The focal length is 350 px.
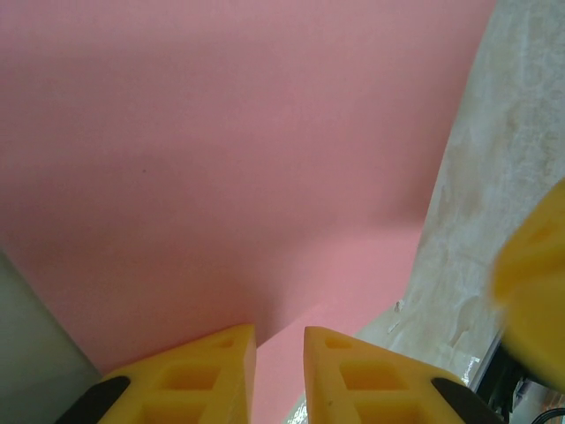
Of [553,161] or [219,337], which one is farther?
[553,161]

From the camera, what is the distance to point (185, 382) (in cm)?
7.1

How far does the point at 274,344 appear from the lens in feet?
0.34

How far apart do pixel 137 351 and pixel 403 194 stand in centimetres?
11.1

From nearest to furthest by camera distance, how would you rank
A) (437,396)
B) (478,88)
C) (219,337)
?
(437,396), (219,337), (478,88)

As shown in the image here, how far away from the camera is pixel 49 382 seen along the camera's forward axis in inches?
2.49

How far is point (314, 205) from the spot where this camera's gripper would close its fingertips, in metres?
0.04

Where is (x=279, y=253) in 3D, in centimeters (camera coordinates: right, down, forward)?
(0.1, 1.0, 9.5)

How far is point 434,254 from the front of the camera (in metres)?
0.17

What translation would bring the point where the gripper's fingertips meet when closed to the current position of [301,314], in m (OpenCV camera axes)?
(0.007, -0.003, 0.014)

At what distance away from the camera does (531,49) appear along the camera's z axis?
0.23 meters

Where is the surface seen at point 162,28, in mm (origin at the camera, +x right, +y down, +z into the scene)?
(-21, -34, 62)

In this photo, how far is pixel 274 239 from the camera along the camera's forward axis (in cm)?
9.3

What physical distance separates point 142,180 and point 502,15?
21.2 cm

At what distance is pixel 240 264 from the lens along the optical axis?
0.285ft

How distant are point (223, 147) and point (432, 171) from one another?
4.27 inches

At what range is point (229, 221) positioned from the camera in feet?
0.27

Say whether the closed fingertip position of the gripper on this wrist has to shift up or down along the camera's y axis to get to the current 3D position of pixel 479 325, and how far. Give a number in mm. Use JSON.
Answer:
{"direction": "down", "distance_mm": 46}

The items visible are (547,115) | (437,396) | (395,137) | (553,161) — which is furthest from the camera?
(553,161)

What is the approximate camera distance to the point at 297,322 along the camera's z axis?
10.8 cm

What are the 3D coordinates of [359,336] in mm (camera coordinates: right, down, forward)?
(32, 48, 135)

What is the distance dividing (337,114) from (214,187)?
4.8 cm

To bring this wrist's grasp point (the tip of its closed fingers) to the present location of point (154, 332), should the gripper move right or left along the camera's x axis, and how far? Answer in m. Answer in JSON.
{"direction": "left", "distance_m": 0.027}

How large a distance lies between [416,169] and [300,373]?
9.0 centimetres

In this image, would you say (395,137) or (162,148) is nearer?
(162,148)

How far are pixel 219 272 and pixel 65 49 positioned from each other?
53 millimetres

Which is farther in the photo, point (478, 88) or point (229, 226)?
point (478, 88)
